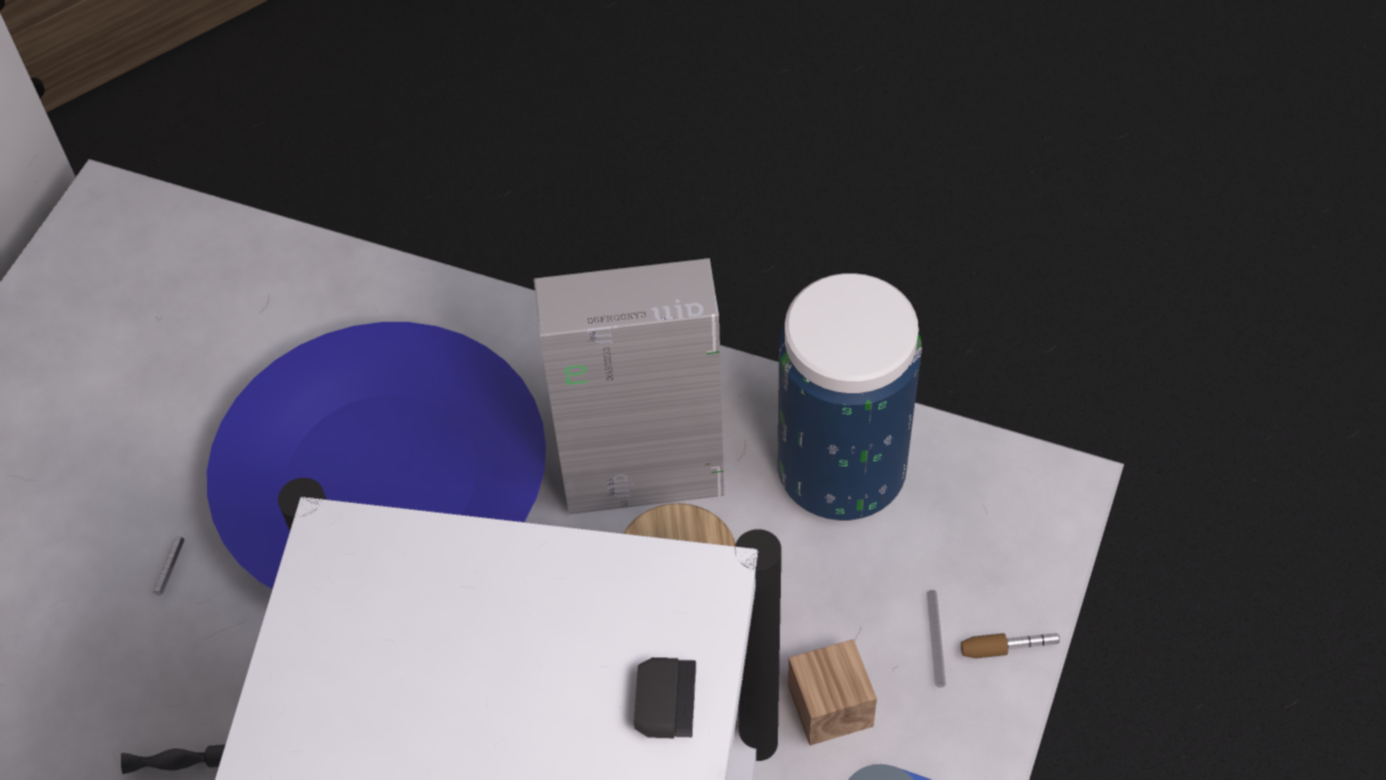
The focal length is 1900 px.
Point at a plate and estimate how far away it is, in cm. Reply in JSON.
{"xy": [375, 435], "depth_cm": 114.8}
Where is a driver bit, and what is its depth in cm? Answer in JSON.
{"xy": [168, 565], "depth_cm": 110.1}
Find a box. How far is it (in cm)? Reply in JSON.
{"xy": [634, 383], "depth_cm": 101.3}
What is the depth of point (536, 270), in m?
2.063
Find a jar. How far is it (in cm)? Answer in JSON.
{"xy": [846, 395], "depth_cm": 100.2}
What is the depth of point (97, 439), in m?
1.157
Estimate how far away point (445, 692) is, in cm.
82.1
